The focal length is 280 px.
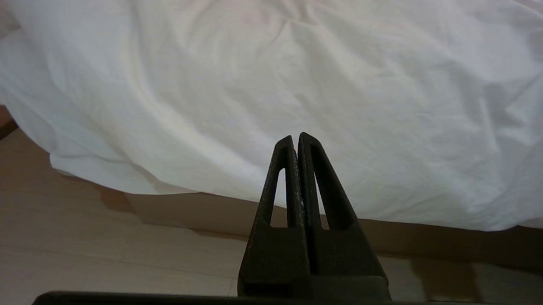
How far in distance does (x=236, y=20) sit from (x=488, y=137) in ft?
1.27

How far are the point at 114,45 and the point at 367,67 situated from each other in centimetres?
35.0

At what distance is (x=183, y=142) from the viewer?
1.198 ft

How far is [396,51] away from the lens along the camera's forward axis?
36.3 cm

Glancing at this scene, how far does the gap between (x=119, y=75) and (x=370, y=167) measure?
14.18 inches

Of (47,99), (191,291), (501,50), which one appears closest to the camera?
(501,50)

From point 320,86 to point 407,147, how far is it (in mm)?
141

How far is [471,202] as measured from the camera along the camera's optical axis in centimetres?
38.1

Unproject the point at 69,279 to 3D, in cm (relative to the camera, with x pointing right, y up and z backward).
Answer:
(-56.4, -33.9, -74.2)

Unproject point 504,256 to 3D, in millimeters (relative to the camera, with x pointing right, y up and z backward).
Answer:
(576, -251, -682)

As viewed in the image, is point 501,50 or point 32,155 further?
point 32,155

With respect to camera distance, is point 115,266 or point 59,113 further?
point 115,266

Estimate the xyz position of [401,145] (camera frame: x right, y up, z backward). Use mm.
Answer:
(168, 14, -361)

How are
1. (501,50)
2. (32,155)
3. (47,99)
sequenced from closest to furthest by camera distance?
(501,50) < (47,99) < (32,155)

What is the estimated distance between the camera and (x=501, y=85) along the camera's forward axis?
343mm

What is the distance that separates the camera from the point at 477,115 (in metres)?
0.35

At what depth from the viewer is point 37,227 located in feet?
2.81

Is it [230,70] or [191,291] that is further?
[191,291]

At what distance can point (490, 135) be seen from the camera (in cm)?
35.7

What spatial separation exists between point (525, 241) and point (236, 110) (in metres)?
0.71

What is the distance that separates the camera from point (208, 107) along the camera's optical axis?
1.225 feet

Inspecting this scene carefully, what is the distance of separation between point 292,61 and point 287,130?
96mm

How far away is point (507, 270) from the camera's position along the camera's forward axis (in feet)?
2.35
